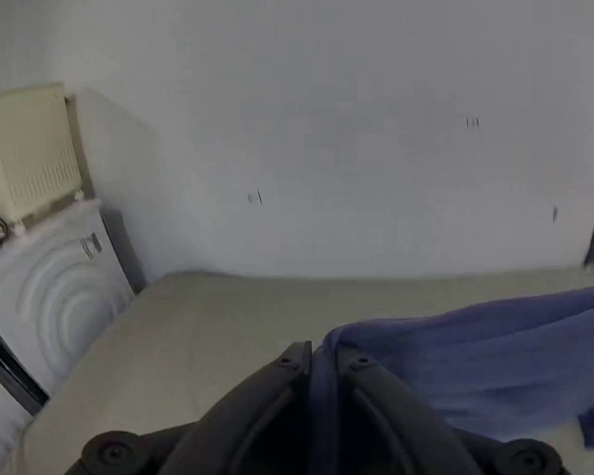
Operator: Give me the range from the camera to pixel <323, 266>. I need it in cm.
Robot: 90 cm
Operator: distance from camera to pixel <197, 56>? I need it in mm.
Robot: 680 mm
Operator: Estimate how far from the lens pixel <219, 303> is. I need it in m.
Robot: 0.81 m
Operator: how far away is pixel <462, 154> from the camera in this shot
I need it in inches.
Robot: 25 in
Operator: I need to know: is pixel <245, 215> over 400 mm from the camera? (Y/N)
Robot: Y
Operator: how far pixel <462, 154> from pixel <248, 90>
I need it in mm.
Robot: 615 mm
